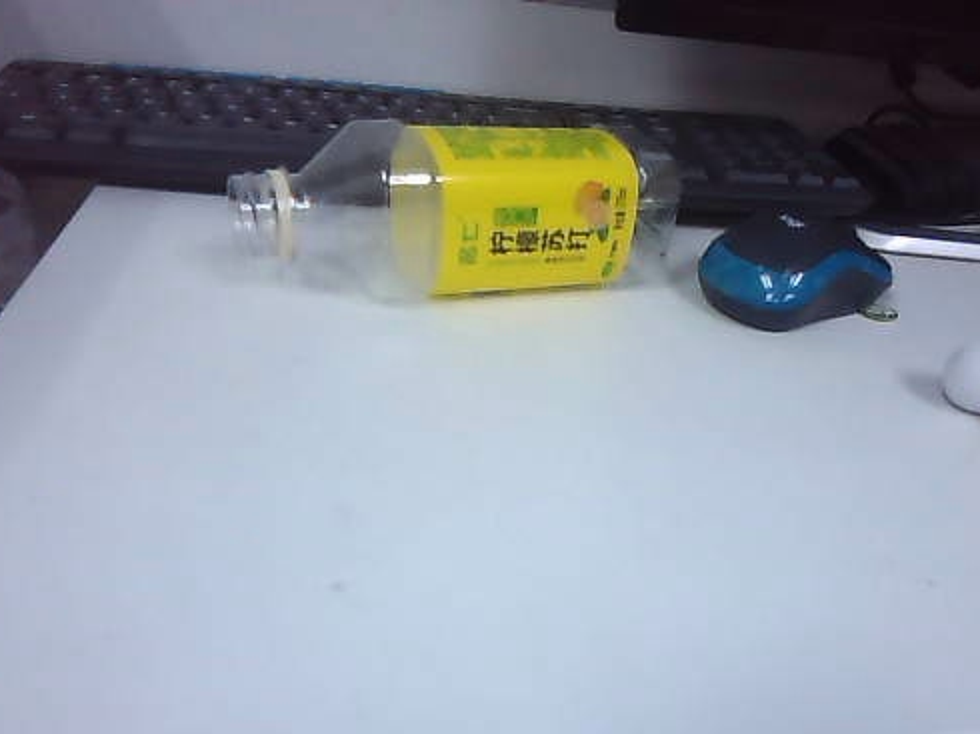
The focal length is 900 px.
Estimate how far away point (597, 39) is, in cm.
53.1
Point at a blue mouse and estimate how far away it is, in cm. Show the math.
Position in the image: (781, 271)
Edges: (703, 290), (866, 246)
Size in pixels = sqrt((866 - 703)^2 + (290 - 246)^2) = 169 px
Actual size ≈ 7.3 cm
Depth = focal length * actual size / size in pixels = 900 * 7.3 / 169 = 38.9 cm
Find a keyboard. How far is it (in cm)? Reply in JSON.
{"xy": [163, 129], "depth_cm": 41.8}
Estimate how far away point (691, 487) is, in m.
0.288
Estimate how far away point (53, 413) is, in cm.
27.4
